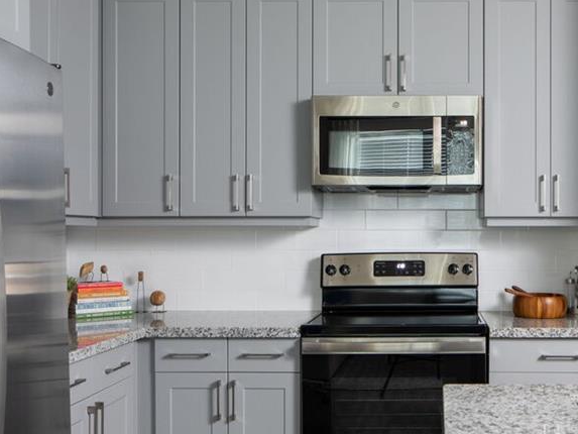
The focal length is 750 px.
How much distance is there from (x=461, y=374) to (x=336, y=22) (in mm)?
1625

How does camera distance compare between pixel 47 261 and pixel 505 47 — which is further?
pixel 505 47

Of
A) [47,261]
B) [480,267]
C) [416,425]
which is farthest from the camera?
[480,267]

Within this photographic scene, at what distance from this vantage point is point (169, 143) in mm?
3462

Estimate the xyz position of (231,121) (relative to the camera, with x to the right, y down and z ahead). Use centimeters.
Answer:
(-26, -43, 343)

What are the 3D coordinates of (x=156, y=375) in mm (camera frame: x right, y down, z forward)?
(-546, 663, 3218)

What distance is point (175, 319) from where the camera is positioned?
3.50 m

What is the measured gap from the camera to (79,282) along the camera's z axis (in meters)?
3.48

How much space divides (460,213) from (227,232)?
1150mm

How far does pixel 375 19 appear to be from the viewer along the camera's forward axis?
333 cm

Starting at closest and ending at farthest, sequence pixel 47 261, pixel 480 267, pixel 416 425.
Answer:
pixel 47 261
pixel 416 425
pixel 480 267

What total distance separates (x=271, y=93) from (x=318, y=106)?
0.82 ft

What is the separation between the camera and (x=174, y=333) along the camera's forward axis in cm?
318

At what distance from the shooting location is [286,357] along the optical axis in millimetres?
3140

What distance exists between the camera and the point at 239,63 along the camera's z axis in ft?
11.2

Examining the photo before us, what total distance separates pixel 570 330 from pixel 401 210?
103 centimetres

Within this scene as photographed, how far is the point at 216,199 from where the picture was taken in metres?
3.44

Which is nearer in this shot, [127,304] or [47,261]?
[47,261]

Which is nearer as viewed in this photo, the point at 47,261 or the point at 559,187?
the point at 47,261

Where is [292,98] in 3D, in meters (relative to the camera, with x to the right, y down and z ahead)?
(0.02, -0.53, 3.39)

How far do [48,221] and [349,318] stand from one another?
1641 mm

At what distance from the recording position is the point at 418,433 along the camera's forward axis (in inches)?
119

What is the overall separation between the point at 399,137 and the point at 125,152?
1.24 metres
